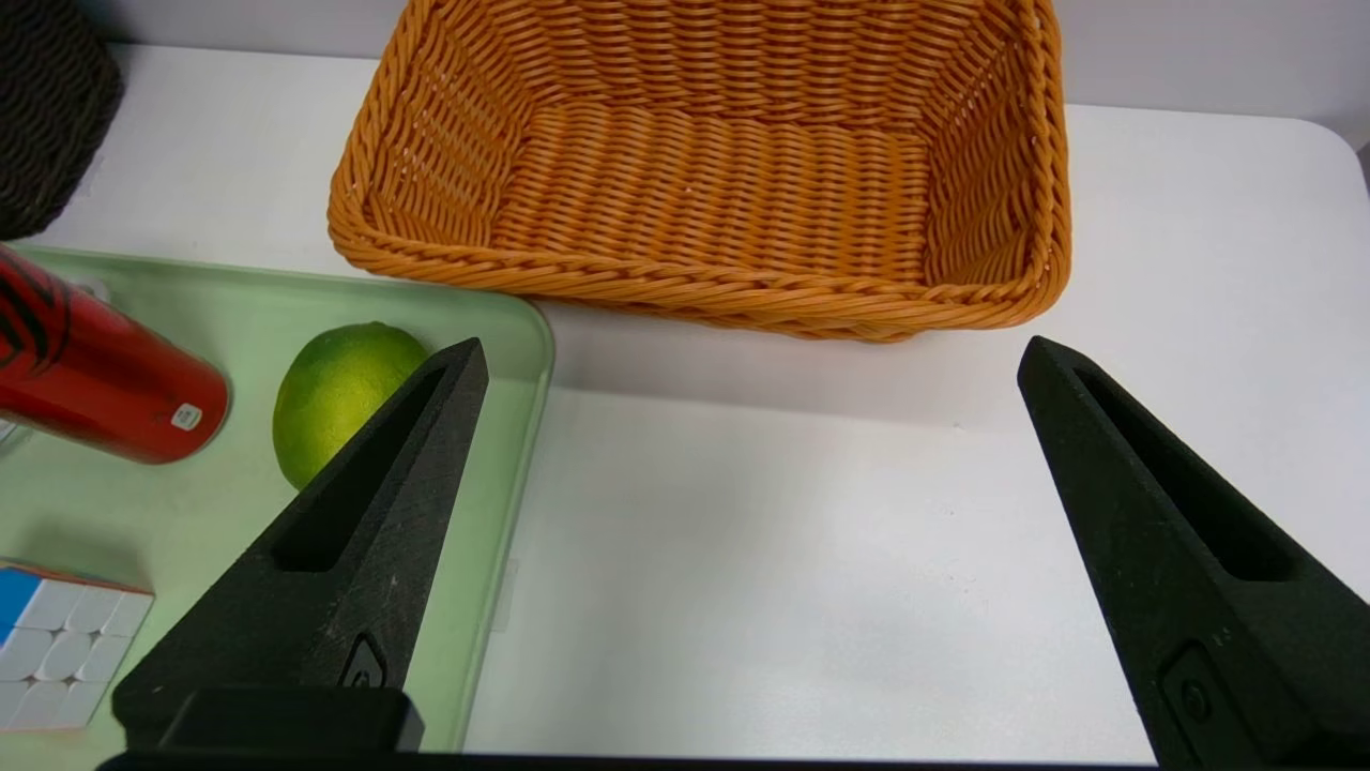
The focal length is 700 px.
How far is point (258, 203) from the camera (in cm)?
39.8
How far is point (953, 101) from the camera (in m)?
0.35
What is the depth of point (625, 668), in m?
0.29
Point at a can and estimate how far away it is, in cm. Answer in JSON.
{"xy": [96, 374], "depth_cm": 27.2}
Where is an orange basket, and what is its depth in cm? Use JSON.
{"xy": [708, 182], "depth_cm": 37.4}
